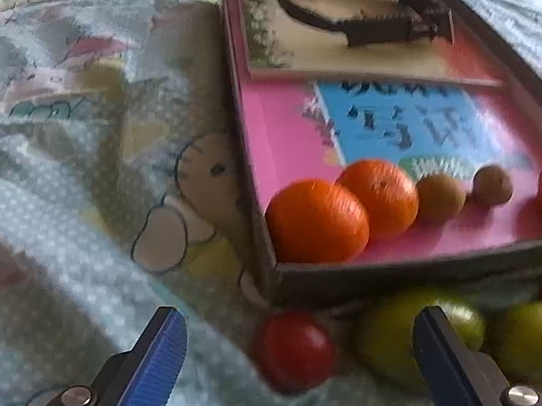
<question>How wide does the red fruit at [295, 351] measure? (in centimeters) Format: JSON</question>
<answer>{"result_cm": 2.9}</answer>
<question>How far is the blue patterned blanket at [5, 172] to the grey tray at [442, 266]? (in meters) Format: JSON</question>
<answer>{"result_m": 0.218}</answer>
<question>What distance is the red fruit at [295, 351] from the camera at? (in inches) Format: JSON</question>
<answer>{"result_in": 5.6}</answer>
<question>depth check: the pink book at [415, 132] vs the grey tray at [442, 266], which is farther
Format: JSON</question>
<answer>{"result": "pink book"}</answer>
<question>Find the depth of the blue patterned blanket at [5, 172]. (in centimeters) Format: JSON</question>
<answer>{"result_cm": 17.7}</answer>
